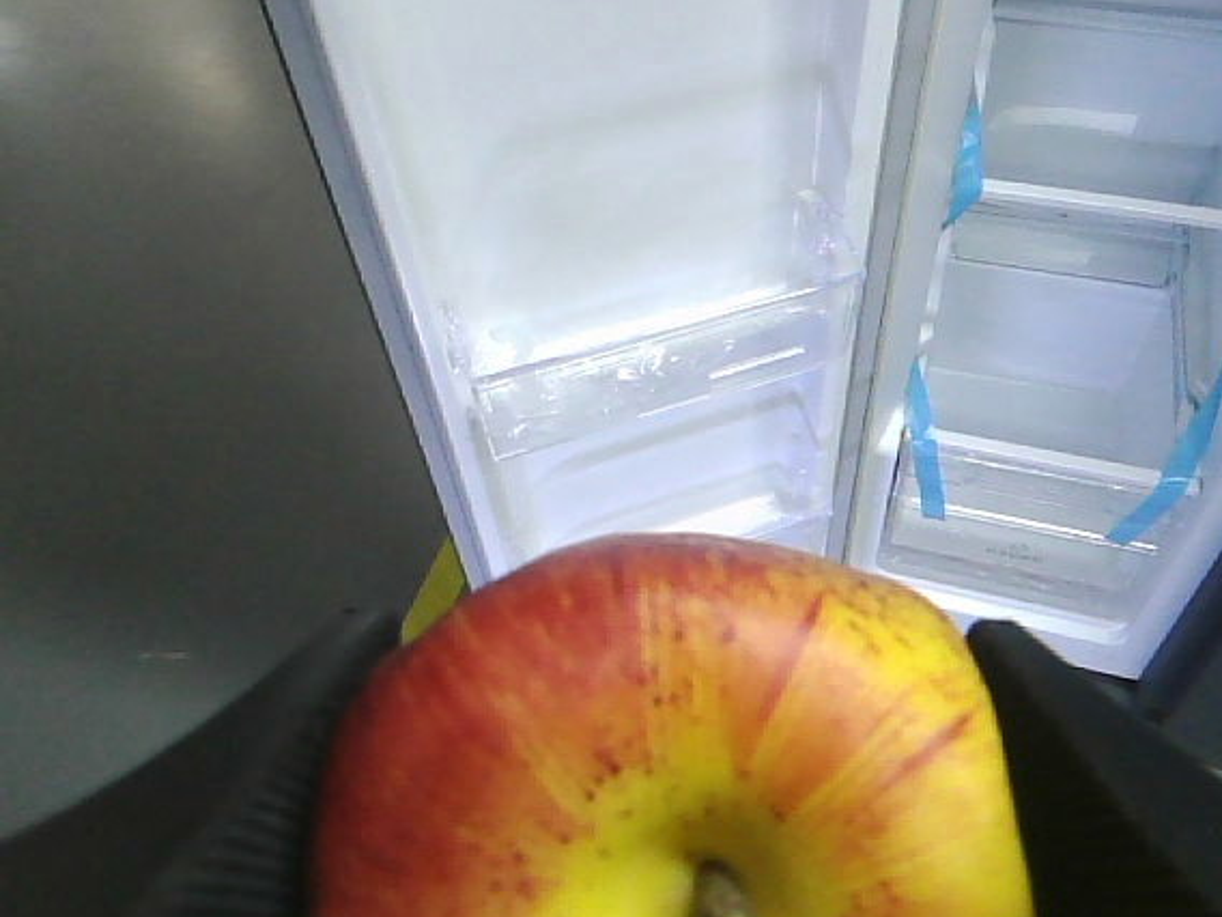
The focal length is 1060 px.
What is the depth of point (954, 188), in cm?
97.5
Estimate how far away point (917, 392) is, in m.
1.12
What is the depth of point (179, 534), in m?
1.53
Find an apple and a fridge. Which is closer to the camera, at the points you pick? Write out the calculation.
Apple: pixel (668, 756), depth ≈ 8.9 cm
Fridge: pixel (676, 300), depth ≈ 77.6 cm
Depths: 8.9 < 77.6
Closer to the camera: apple
